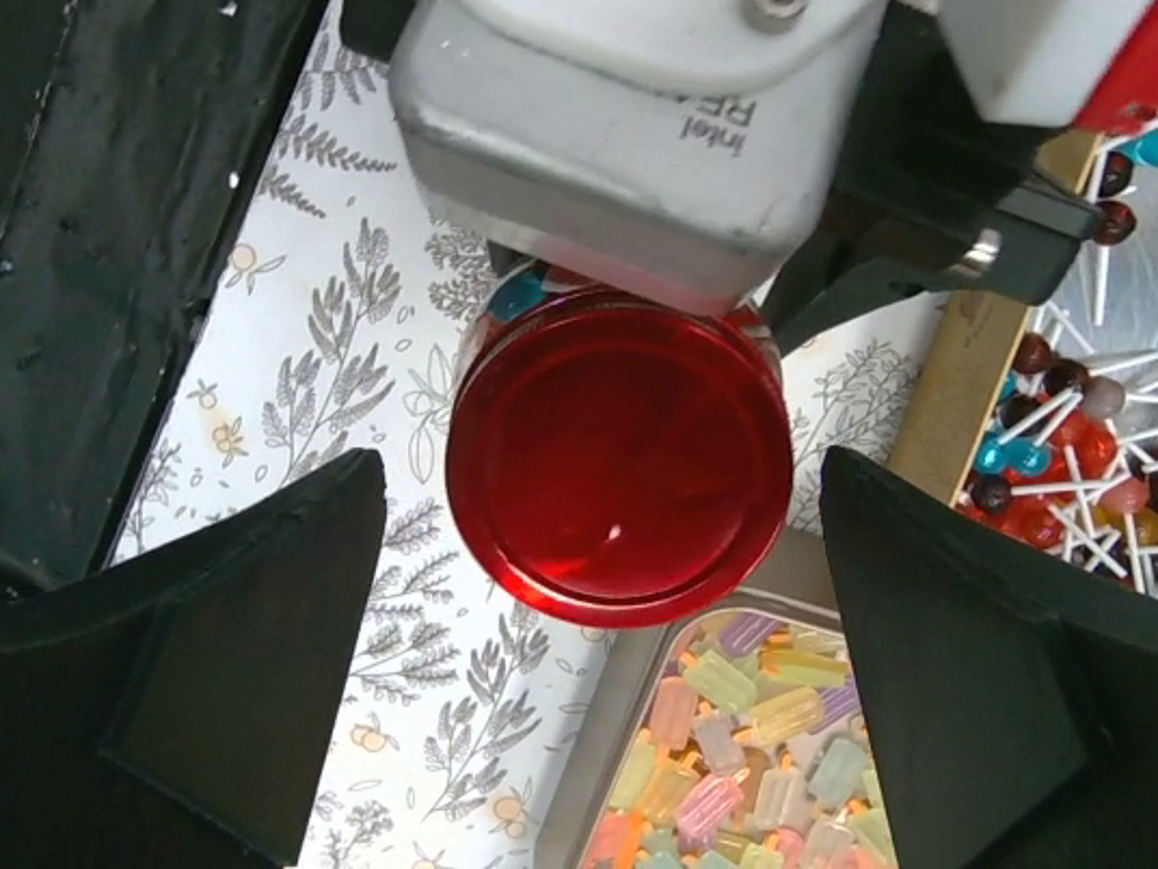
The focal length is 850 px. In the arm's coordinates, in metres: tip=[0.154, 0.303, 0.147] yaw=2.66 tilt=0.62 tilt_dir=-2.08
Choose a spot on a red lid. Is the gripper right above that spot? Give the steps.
Red lid: pixel (621, 446)
Where the gripper would land: (602, 465)
Gap right in the image ≈ 0.004 m
Gap up in the image ≈ 0.003 m
Image right, in the arm's axes = (cos(yaw), sin(yaw)) = (cos(2.66), sin(2.66)) = (-0.886, 0.463)
Image up, in the arm's axes = (-sin(yaw), cos(yaw)) = (-0.463, -0.886)
Move = gap right · image right + gap up · image up = 0.004 · (-0.886, 0.463) + 0.003 · (-0.463, -0.886) = (-0.005, -0.001) m
Target = tip + move = (0.154, 0.303) + (-0.005, -0.001) = (0.149, 0.302) m
Length of the move = √((-0.005)² + (-0.001)²) = 0.005 m
Lined up (within 0.02 m)? 0.005 < 0.02, so yes
